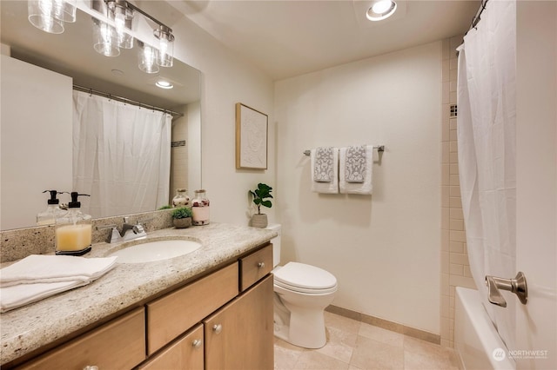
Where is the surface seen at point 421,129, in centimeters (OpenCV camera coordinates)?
(108, -42, 165)

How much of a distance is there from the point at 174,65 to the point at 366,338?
2.31 m

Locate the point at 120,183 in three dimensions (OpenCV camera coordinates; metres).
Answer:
(-0.78, -0.01, 1.07)

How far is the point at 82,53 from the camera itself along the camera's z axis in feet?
3.11

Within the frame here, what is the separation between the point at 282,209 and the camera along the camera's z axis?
2242 millimetres

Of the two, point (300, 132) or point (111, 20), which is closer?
point (111, 20)

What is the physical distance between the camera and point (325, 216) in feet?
6.63

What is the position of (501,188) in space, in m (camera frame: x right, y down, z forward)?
(0.92, 0.02, 0.90)

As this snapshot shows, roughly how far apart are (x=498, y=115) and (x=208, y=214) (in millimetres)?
1486

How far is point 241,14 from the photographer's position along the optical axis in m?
1.37

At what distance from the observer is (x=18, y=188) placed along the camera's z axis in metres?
0.78

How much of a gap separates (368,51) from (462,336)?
2079mm

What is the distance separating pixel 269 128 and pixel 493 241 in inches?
70.9

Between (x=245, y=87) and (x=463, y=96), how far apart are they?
1.54 metres

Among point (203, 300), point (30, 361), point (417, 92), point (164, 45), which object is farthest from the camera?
point (417, 92)

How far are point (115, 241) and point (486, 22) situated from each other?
198 cm

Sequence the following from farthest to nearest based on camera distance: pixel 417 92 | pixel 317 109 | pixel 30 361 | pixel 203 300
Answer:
pixel 317 109 > pixel 417 92 > pixel 203 300 > pixel 30 361

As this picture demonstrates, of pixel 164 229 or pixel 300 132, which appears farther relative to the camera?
pixel 300 132

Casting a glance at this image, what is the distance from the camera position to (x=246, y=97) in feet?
6.20

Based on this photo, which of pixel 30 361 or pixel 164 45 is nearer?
pixel 30 361

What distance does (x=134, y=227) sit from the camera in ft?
3.34

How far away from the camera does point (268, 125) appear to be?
7.06ft

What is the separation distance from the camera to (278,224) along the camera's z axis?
2139mm
